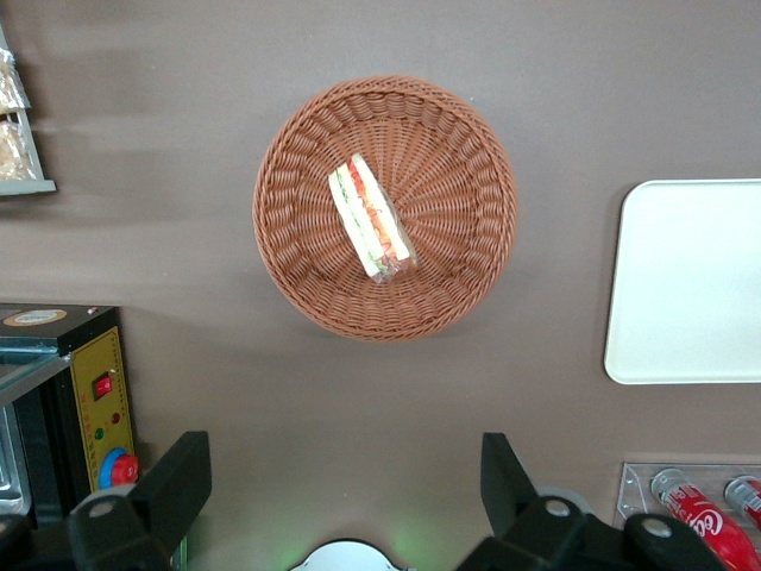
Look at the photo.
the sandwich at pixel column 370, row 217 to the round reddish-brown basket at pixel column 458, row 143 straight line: 14.2 cm
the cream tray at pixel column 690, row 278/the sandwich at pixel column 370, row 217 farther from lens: The cream tray
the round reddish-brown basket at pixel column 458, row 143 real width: 29.1 cm
